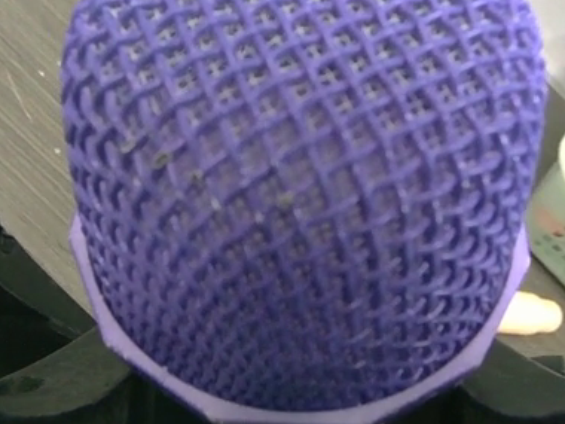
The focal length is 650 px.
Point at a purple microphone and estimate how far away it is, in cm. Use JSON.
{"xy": [305, 156], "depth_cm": 6.2}
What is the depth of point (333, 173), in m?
0.062
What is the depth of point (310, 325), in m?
0.066
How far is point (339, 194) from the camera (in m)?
0.062
